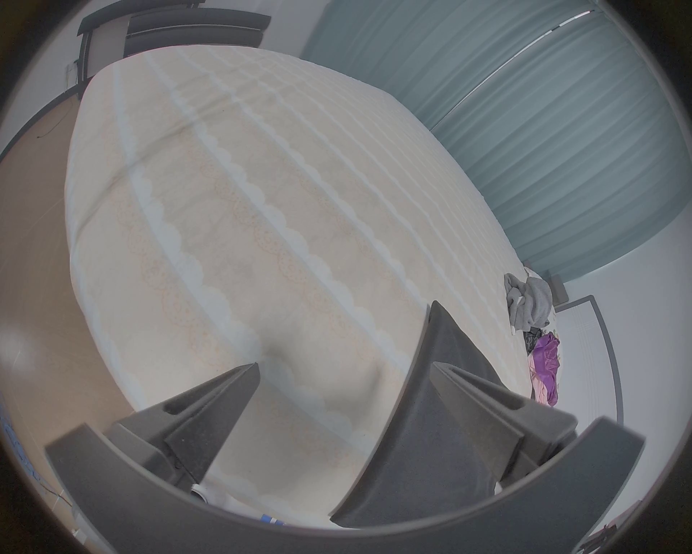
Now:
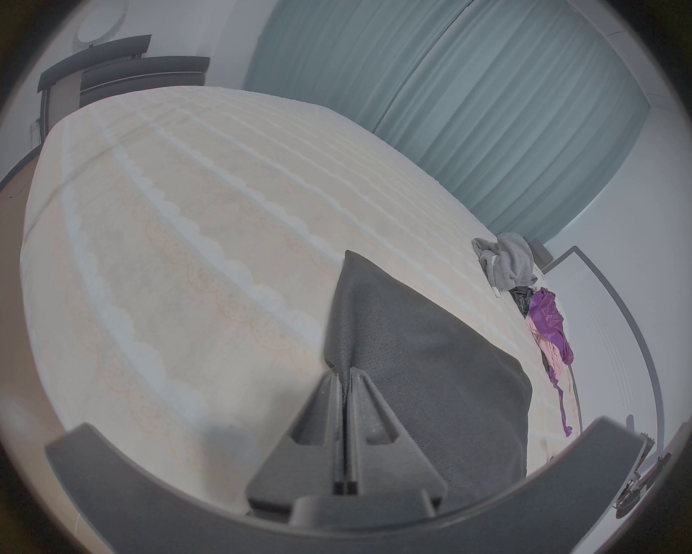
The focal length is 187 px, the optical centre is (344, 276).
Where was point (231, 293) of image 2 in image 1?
[363, 338]
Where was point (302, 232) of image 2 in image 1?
[401, 276]
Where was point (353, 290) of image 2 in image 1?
[434, 336]
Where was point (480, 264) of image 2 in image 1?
[506, 302]
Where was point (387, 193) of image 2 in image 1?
[451, 224]
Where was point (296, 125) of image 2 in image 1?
[374, 124]
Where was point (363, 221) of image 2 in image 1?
[437, 262]
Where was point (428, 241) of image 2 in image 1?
[475, 279]
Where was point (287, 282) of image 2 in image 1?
[395, 326]
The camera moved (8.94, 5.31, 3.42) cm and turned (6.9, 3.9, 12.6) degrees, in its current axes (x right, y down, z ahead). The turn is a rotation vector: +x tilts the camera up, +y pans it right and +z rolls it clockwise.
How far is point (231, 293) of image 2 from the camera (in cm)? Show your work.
Same point in image 1: (363, 338)
Lens distortion: too large to triangulate
Depth ≈ 10.7 cm
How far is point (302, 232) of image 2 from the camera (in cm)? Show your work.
Same point in image 1: (401, 276)
Lens distortion: small
Without the rotation = (401, 276) rotated by (-6.9, -3.9, -12.6) degrees = (389, 287)
Shift in x = 389 − 302 = 87 px
Pixels from centre = 389 − 344 = 45 px
Depth = (focal length × move right − pixels from centre × move ahead) ÷ shift = (187 × 8.94 − 45 × 3.42) ÷ 87 = (1671.78 − 153.9) ÷ 87 = 1517.88 ÷ 87 = 17.4 cm
